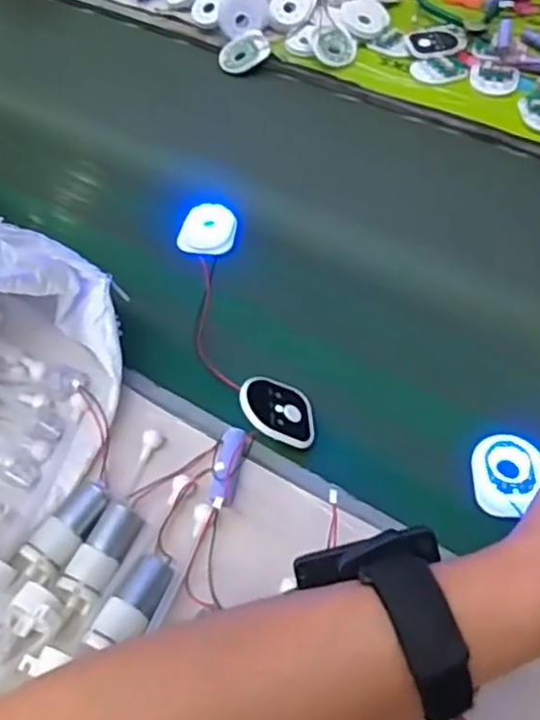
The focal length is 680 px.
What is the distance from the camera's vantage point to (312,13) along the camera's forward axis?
78.4cm

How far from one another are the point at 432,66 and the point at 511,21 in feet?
0.39

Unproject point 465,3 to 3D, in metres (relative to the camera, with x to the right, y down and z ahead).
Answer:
(0.248, -0.454, 0.831)

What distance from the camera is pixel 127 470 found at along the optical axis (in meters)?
0.46

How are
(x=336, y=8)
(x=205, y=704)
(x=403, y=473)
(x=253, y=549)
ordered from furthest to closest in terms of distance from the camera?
(x=336, y=8)
(x=403, y=473)
(x=253, y=549)
(x=205, y=704)

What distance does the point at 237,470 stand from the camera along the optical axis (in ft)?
1.46

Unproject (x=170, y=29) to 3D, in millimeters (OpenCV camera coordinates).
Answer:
(-125, -418, 832)

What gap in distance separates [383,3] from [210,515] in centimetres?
69.0

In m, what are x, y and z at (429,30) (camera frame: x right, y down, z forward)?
(0.186, -0.386, 0.769)

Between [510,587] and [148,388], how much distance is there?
312 mm

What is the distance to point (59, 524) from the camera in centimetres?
42.9

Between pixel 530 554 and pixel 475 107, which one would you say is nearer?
pixel 530 554

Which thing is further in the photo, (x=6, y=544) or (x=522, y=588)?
(x=6, y=544)

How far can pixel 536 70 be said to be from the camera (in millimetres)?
702

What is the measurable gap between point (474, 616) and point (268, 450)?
0.21m

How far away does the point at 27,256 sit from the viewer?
457 millimetres

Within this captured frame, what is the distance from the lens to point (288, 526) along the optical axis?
432mm

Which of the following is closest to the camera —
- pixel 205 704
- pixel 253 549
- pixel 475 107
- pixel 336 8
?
pixel 205 704

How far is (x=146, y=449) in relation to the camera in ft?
1.53

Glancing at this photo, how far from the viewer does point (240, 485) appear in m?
0.45

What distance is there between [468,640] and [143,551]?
228mm

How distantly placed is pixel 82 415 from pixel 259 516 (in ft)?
0.49

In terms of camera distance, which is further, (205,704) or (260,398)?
(260,398)
